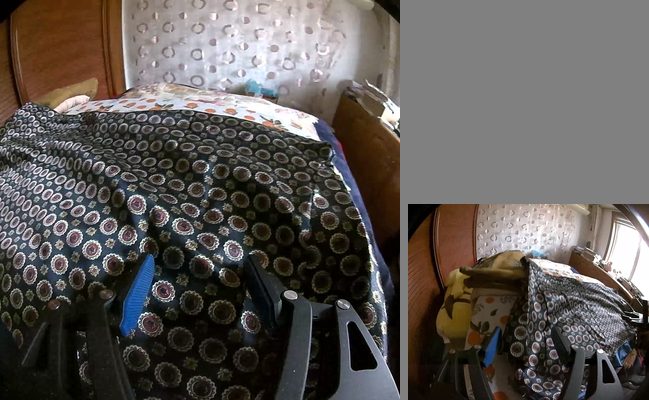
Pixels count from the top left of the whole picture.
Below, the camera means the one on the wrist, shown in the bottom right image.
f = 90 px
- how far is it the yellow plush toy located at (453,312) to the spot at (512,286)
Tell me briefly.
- 222mm
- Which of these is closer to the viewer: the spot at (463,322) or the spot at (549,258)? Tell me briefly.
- Looks like the spot at (463,322).
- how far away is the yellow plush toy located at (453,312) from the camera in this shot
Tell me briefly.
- 238mm.
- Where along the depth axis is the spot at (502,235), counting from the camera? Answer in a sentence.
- Its depth is about 1418mm.
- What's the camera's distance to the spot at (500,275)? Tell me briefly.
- Maybe 181mm.
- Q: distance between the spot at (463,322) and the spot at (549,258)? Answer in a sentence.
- My estimate is 2107mm.
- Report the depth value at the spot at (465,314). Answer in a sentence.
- The depth is 252mm.
